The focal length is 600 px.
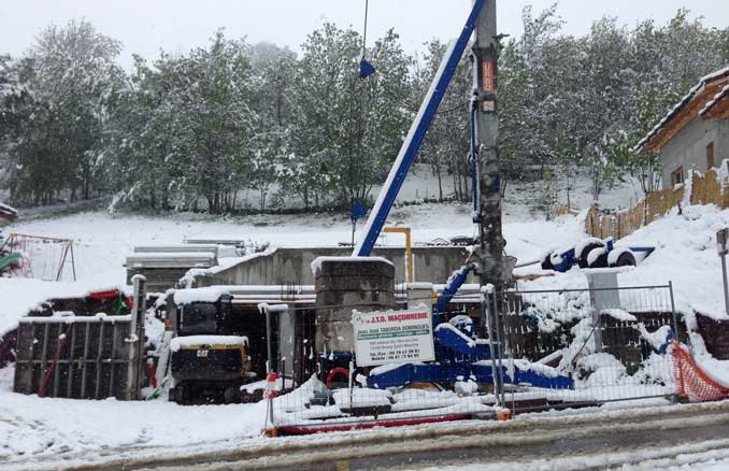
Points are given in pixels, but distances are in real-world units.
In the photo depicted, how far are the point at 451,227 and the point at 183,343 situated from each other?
2228 centimetres

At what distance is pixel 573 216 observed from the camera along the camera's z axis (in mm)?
32969

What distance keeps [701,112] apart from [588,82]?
1225 inches

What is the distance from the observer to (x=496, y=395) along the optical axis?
8.59 meters

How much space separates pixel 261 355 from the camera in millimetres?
14688

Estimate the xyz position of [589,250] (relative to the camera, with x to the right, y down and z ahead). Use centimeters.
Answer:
(562, 36, 1490)

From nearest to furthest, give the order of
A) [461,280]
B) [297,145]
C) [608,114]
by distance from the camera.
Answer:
1. [461,280]
2. [297,145]
3. [608,114]

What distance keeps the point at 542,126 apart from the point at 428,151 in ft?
27.3

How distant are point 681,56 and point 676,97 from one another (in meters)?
12.5

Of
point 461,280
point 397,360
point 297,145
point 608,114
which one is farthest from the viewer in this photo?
point 608,114

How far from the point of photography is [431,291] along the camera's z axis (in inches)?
545

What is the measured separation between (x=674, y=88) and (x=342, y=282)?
34.8 m

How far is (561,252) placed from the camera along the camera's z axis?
1538 cm

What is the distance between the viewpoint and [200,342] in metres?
11.9

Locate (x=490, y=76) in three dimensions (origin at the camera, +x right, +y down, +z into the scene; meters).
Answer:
(2.31, -2.90, 10.92)

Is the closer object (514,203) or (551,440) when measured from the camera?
(551,440)

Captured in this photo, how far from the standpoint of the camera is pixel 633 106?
40.5m

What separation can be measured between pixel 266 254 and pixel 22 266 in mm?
10337

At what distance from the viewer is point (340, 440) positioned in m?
7.25

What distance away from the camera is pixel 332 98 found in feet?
122

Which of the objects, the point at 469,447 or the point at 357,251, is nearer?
the point at 469,447

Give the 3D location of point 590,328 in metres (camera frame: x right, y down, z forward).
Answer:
(4.40, 1.81, 11.60)

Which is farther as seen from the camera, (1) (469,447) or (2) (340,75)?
(2) (340,75)
